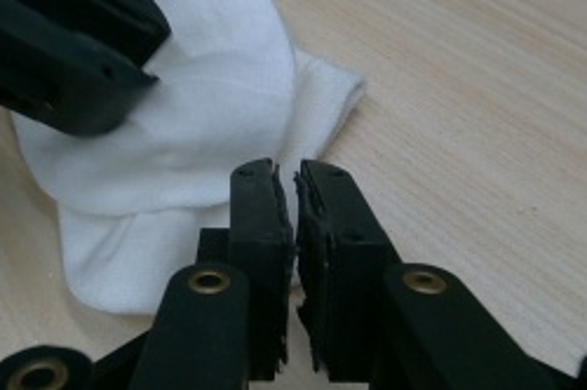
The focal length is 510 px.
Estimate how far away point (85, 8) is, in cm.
11.0
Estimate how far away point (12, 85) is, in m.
0.098
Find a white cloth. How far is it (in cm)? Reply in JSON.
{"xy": [250, 102], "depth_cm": 11.6}
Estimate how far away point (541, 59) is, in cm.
15.6
